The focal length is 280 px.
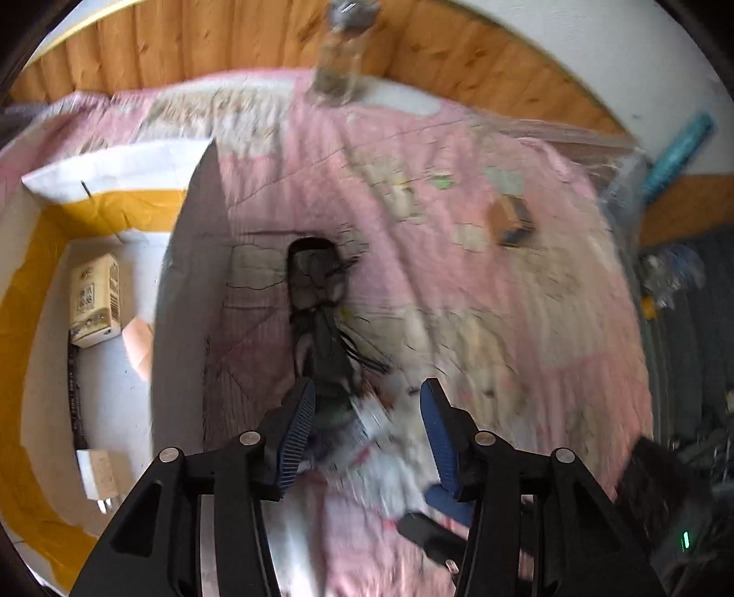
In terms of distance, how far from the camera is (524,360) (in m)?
0.282

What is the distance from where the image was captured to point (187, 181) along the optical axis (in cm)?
15.1

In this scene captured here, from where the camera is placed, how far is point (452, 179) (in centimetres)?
35.0

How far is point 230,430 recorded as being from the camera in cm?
18.5

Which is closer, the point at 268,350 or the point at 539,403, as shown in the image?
the point at 268,350

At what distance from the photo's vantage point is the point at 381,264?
10.63 inches

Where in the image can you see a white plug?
(98, 478)

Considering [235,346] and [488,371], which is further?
[488,371]

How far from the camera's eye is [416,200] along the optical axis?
0.315 metres

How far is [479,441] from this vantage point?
7.5 centimetres

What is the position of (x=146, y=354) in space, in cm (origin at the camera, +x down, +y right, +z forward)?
(2.9, -14.9, 14.7)

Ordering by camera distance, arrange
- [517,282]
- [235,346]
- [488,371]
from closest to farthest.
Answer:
[235,346] < [488,371] < [517,282]

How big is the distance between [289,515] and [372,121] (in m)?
0.484

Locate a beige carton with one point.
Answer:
(95, 301)

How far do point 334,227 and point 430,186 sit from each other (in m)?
0.150

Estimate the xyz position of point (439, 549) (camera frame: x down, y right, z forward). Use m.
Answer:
(0.113, 0.034, 0.095)

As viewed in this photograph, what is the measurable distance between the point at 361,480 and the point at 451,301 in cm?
19.0

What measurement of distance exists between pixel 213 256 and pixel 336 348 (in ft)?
0.357

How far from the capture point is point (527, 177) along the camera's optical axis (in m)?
0.429
